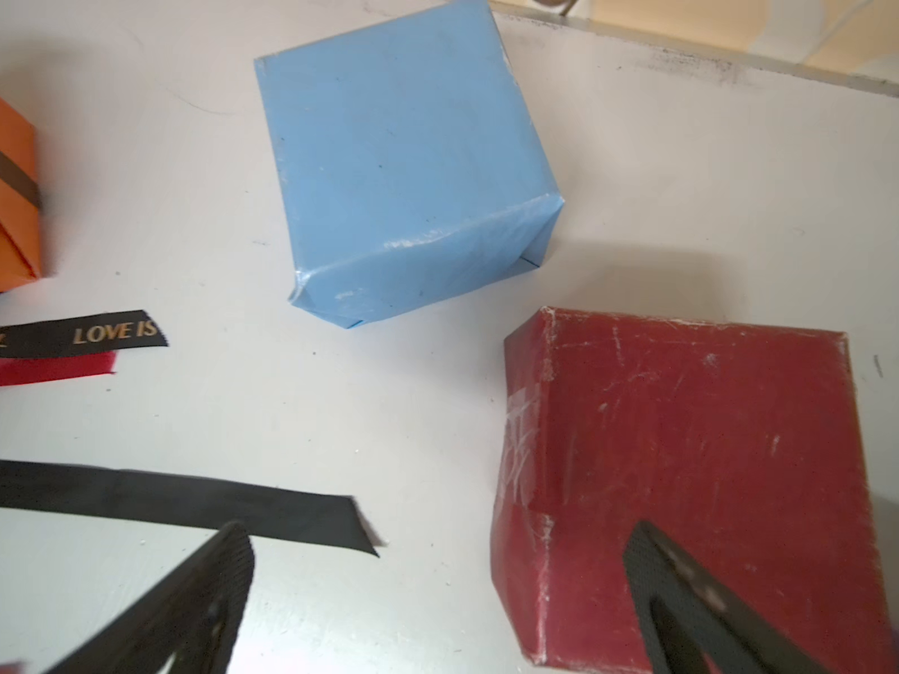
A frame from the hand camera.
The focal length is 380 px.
In this picture, the dark red box at <691, 427> is left of the gripper or right?

right

if the hand moves 13 cm straight ahead, does it still fall short of the dark red box at <691, 427>
Write 1 for yes and 0 for no.

0

Find: distance between gripper tips and the light blue box at <422, 200>. I need it in centimeters. Roughly is fine.

14 cm

